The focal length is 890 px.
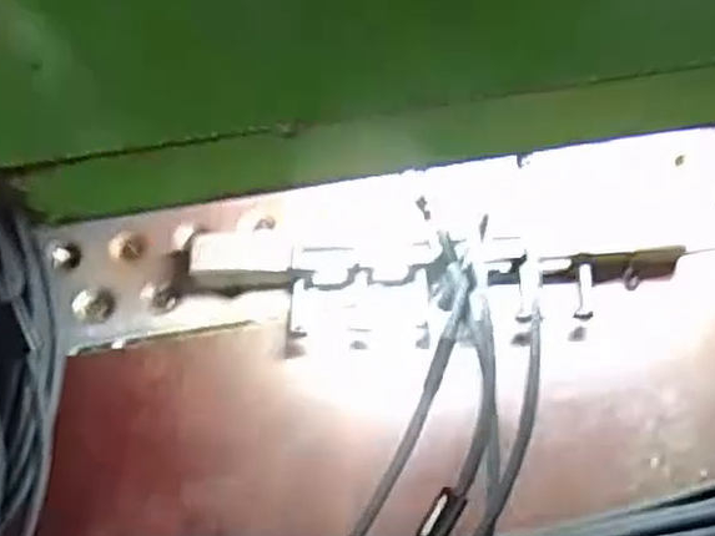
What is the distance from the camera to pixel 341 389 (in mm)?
318

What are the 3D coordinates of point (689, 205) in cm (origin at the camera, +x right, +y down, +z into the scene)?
(13.0, -2.5, 33.8)

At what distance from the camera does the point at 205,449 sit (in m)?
0.32

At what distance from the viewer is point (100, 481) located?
0.32 m

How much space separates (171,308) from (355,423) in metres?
0.08

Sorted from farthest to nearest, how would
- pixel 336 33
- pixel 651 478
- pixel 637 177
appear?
pixel 637 177 → pixel 651 478 → pixel 336 33

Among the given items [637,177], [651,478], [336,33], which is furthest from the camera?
[637,177]

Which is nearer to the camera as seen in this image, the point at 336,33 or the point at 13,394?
the point at 336,33

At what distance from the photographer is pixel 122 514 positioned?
0.31 metres

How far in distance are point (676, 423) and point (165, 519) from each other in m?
0.18

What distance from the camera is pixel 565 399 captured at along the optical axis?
31.3 cm

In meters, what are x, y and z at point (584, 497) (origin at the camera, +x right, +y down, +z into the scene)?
(0.079, 0.080, 0.302)

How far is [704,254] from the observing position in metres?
0.33

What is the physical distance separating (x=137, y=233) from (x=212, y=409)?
0.253 ft

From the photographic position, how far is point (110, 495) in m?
0.31

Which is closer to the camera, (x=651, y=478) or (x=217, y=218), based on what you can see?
(x=651, y=478)

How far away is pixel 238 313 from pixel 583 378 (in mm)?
129

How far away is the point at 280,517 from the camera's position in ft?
1.01

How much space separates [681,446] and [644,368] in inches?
1.20

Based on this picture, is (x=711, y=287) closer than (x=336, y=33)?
No

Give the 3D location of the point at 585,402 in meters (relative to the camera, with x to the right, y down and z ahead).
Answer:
(0.082, 0.048, 0.311)

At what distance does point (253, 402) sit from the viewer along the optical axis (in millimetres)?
319
